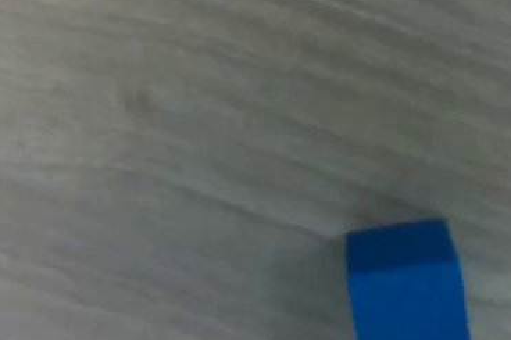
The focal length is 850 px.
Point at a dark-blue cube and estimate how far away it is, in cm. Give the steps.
Location: (406, 275)
Opposite edges: (351, 307), (462, 289)
Apparent size = √((462 - 351)² + (307 - 289)²) = 112 px
Actual size ≈ 2.5 cm
Depth = focal length · actual size / apparent size = 850 · 2.5 / 112 = 19.0 cm
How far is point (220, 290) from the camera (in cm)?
21.5
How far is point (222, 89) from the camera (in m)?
0.204
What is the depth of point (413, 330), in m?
0.188
